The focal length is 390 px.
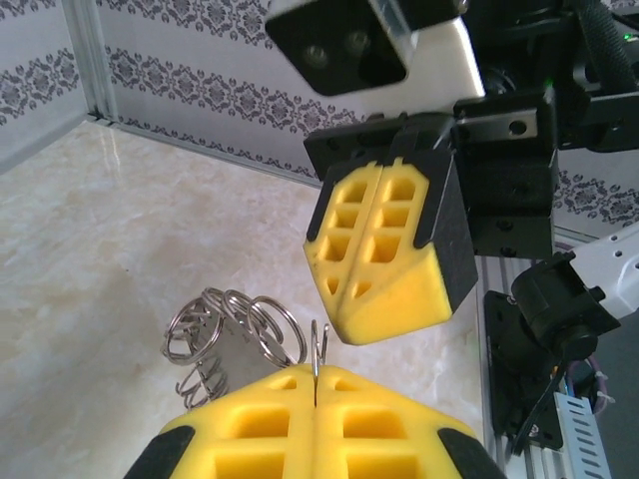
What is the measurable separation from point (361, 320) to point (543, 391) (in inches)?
16.10

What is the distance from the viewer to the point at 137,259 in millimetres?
497

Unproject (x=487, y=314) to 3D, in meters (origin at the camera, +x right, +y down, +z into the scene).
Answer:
(0.230, 0.095, 0.514)

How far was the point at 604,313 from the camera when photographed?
0.354 meters

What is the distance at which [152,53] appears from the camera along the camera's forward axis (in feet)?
2.247

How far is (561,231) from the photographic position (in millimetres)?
686

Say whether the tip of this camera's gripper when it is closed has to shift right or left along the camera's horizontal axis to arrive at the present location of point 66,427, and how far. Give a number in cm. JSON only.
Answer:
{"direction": "left", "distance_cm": 22.2}

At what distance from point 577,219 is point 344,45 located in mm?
703

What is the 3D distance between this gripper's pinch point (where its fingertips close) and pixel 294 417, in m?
0.026

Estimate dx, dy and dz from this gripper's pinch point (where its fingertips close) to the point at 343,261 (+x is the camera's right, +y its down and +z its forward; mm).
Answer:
(10, -28, 42)

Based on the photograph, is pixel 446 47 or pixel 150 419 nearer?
pixel 446 47

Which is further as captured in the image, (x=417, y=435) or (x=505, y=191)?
(x=505, y=191)

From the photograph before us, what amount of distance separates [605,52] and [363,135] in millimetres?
123

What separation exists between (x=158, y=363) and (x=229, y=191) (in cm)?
30.3

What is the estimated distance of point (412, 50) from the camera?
0.447 ft

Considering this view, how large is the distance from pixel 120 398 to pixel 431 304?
356 millimetres

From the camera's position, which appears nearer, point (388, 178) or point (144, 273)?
point (388, 178)

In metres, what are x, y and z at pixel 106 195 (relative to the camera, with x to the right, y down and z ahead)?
(-0.303, -0.070, 0.572)

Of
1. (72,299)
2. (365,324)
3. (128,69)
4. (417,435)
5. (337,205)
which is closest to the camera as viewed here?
(417,435)

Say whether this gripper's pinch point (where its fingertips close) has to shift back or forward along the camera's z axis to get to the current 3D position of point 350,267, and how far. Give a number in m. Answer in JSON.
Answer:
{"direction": "forward", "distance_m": 0.039}

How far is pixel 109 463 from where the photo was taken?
0.335 metres

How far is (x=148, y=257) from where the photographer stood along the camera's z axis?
0.502 metres

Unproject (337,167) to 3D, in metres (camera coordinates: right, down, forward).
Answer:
(0.010, -0.031, 0.162)

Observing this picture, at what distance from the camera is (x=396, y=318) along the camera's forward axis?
0.129 metres

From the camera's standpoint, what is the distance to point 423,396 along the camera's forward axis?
42.5 centimetres

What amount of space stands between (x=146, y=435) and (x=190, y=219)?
0.979ft

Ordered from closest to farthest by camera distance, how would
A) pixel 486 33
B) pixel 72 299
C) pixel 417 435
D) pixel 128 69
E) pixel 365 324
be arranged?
1. pixel 417 435
2. pixel 365 324
3. pixel 486 33
4. pixel 72 299
5. pixel 128 69
